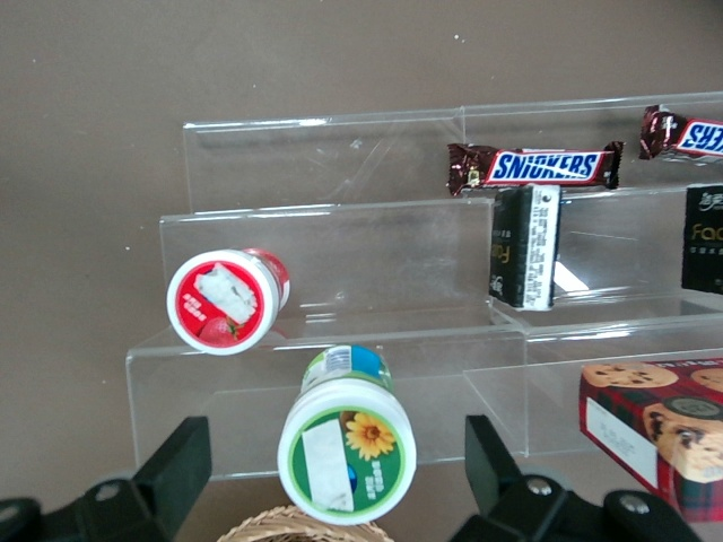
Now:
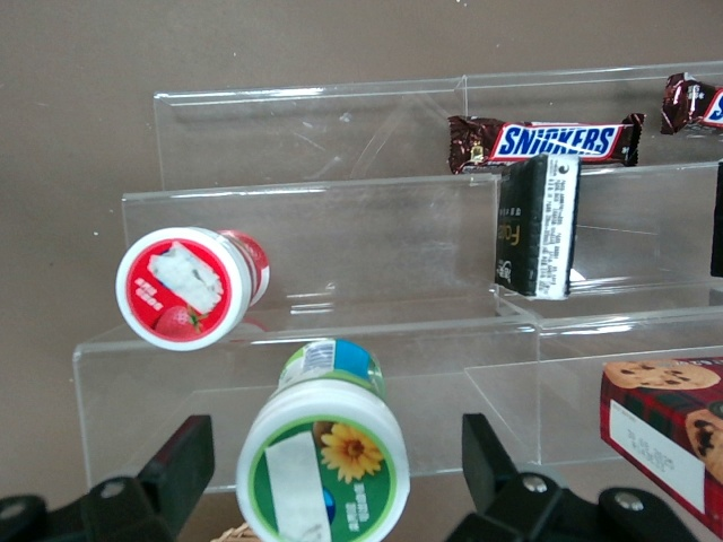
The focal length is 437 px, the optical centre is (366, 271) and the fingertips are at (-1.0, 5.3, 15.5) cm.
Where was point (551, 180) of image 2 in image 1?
[536, 207]
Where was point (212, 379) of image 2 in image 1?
[243, 380]
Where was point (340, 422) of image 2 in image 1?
[361, 412]
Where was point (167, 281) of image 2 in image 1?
[210, 296]
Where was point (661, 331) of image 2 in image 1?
[634, 338]
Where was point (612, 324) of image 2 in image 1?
[591, 332]
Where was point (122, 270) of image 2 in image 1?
[172, 287]
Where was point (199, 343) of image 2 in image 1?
[236, 349]
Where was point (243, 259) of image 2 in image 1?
[272, 276]
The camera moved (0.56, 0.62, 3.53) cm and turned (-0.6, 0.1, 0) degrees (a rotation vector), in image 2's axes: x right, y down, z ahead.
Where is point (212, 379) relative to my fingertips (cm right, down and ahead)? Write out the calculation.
Same point in image 1: (243, 380)
Lens distortion: small
Without the rotation = (243, 380) rotated by (0.6, -0.1, 0) degrees = (242, 375)
Shift in x = 242 - 212 = 30 px
Pixels from centre = 242 - 366 = -124 px
Depth = (focal length * move right - pixels from centre * move ahead) / shift = (437 * 0.56 - (-124) * 3.53) / 30 = (244.72 - (-437.72)) / 30 = 682.44 / 30 = 22.7 cm
Right of the camera = (x - centre x) * depth / focal length = (212 - 366) * 22.7 / 437 = -8.0 cm
Down from the camera = (y - centre y) * depth / focal length = (379 - 271) * 22.7 / 437 = 5.6 cm
Offset = (right, down, depth) - fingertips = (-8.0, 5.6, 22.7) - (-1.0, 5.3, 15.5) = (-7.0, 0.3, 7.2) cm
Is that point where the fingertips would close? no
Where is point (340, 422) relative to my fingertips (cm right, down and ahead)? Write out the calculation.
Same point in image 1: (361, 412)
Lens distortion: small
Without the rotation = (361, 412) rotated by (0.6, -0.1, 0) degrees = (360, 407)
Shift in x = 360 - 340 = 20 px
Pixels from centre = 360 - 366 = -6 px
Depth = (focal length * move right - pixels from centre * move ahead) / shift = (437 * 0.56 - (-6) * 3.53) / 20 = (244.72 - (-21.18)) / 20 = 265.9 / 20 = 13.3 cm
Right of the camera = (x - centre x) * depth / focal length = (340 - 366) * 13.3 / 437 = -0.8 cm
Down from the camera = (y - centre y) * depth / focal length = (422 - 271) * 13.3 / 437 = 4.6 cm
Offset = (right, down, depth) - fingertips = (-0.8, 4.6, 13.3) - (-1.0, 5.3, 15.5) = (0.2, -0.7, -2.2) cm
Is that point where the fingertips would close? yes
